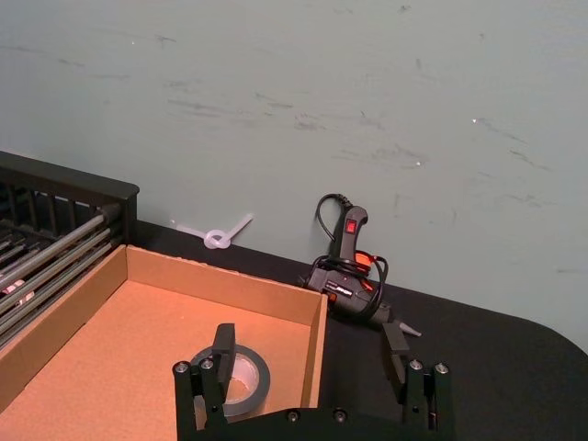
How far is the spot at pixel <547, 207> from me, looking through this camera? Use a full sentence.

The distance from the camera to the spot at pixel <547, 207> comes out to 13.9 inches.

Need depth of the spot at pixel <322, 180> from the camera. Use a full sentence.

In camera coordinates, the spot at pixel <322, 180> has a depth of 15.3 inches.

What's the depth to the spot at pixel <508, 23>? Use a full sentence.

Relative to the camera, the spot at pixel <508, 23> sits at a depth of 11.7 inches.

